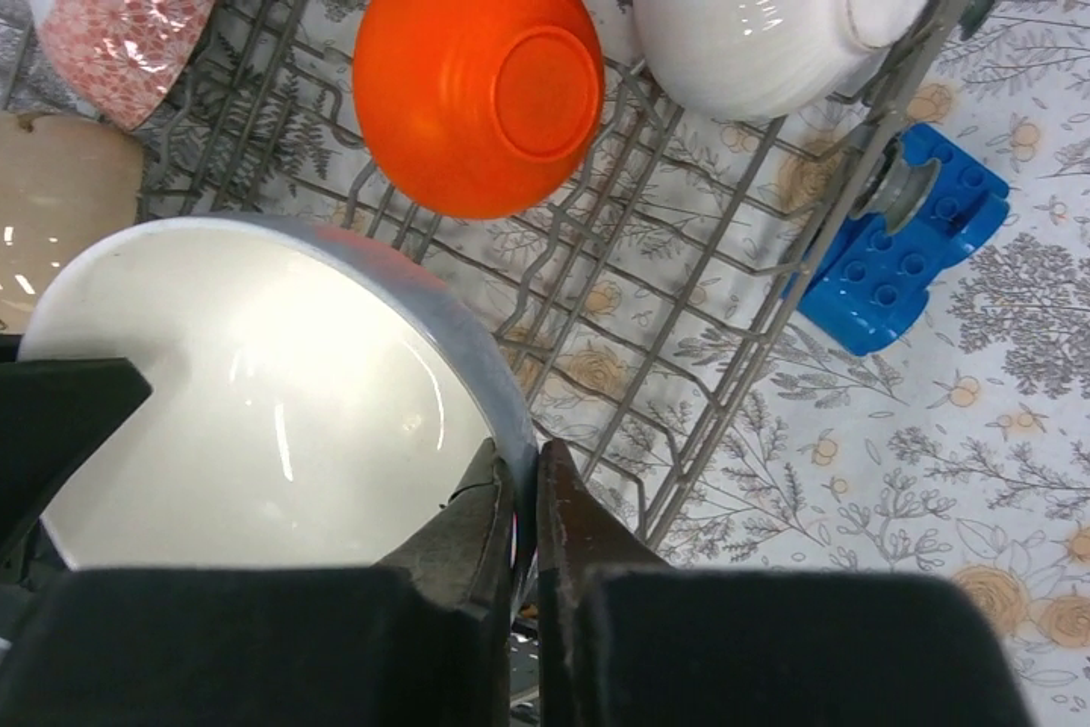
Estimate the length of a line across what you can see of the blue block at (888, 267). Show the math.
True size ≈ 9.6 cm
Edges: (836, 340), (970, 156)
Size in the image = √((970 − 836)² + (340 − 156)²) = 228 px
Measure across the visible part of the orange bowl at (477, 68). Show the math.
True size ≈ 9.5 cm
Edges: (356, 109), (598, 109)
Size in the image = 598 − 356 = 242 px
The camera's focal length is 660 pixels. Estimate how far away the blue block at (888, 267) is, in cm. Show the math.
Depth = focal length × true size ÷ size in the image = 660 × 9.6 ÷ 228 = 27.8 cm
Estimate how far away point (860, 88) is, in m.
0.28
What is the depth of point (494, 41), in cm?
23.0
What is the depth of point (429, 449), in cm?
17.8
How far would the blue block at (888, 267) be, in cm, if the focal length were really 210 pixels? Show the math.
Depth = focal length × true size ÷ size in the image = 210 × 9.6 ÷ 228 = 8.8 cm
